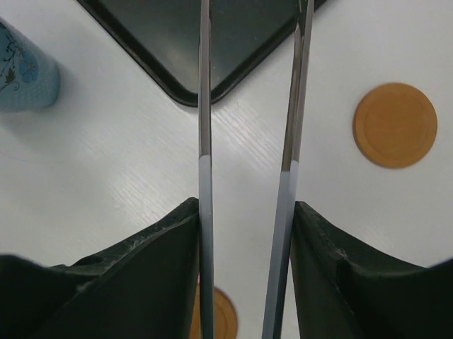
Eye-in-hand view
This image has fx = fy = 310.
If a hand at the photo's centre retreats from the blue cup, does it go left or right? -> right
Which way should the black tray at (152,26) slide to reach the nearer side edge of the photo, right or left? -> left
